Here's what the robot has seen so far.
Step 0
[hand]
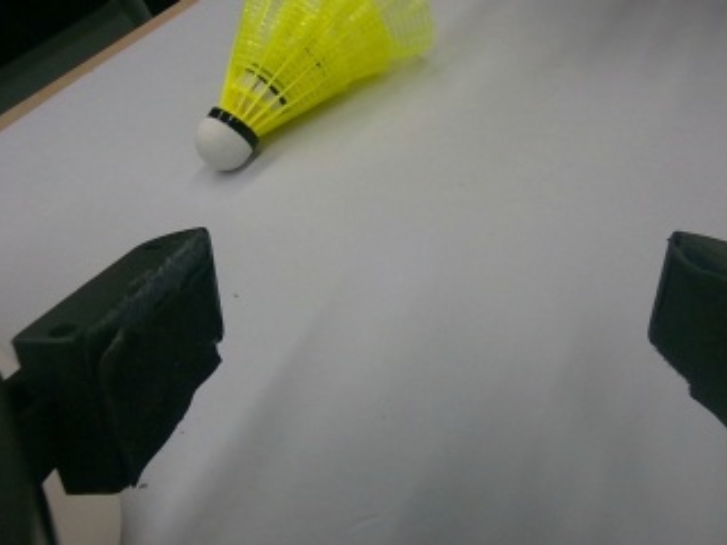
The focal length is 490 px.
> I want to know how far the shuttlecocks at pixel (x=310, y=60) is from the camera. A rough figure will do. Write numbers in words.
Twenty-four centimetres
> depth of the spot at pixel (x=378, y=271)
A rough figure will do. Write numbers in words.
Eighteen centimetres
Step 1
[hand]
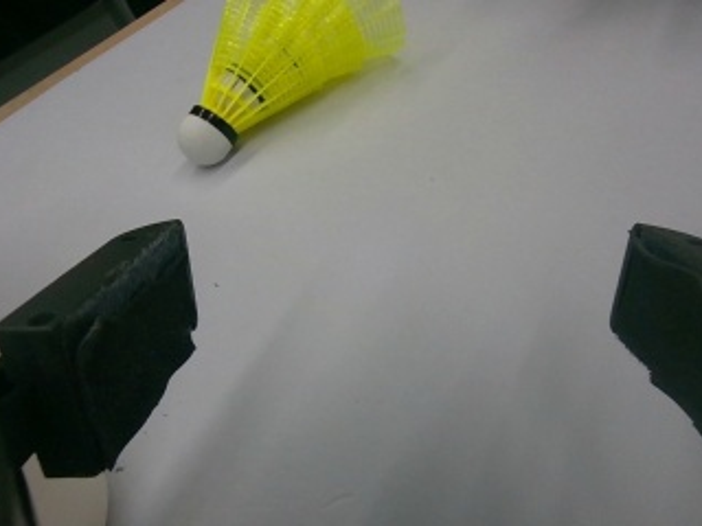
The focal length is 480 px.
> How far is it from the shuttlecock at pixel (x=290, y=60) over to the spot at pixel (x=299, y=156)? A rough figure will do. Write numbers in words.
Five centimetres
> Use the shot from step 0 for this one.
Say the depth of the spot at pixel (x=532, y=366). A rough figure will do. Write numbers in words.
Fourteen centimetres
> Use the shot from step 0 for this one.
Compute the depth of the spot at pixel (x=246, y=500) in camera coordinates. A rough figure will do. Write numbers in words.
Fourteen centimetres
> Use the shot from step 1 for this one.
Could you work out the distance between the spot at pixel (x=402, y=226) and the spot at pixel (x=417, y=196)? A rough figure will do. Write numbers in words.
Two centimetres
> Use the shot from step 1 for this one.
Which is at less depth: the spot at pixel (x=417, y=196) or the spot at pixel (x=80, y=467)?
The spot at pixel (x=80, y=467)
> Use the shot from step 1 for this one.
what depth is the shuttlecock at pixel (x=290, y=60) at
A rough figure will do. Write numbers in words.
Twenty-four centimetres
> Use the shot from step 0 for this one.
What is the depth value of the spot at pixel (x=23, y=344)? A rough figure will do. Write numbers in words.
Six centimetres
